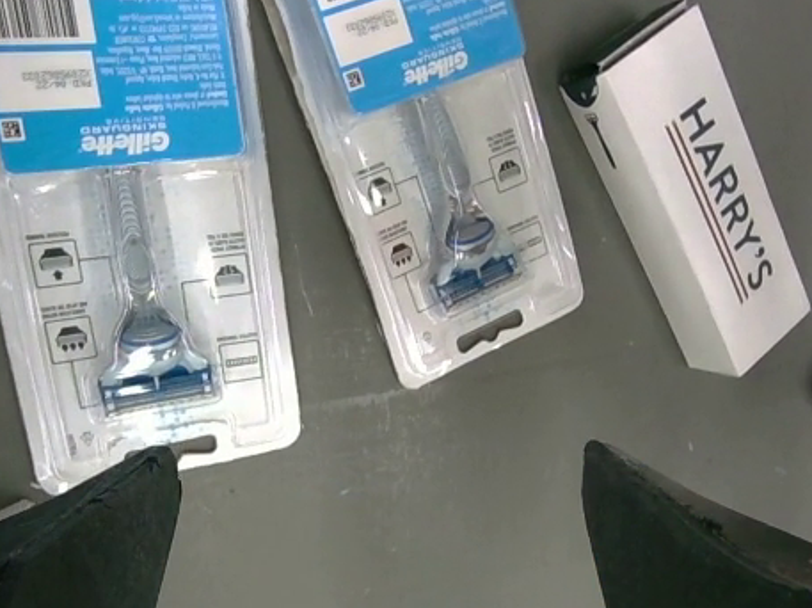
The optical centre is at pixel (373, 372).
In the camera's frame, with x right, y down, z forward, what is the (x, y, z) position of the blister pack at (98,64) in mm?
(-91, -102, 228)
Hey, could you tell me where the white label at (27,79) sits relative to the gripper camera? Give me x, y, z in mm, with the axes defined as x right, y down, z forward.
(-111, -94, 221)
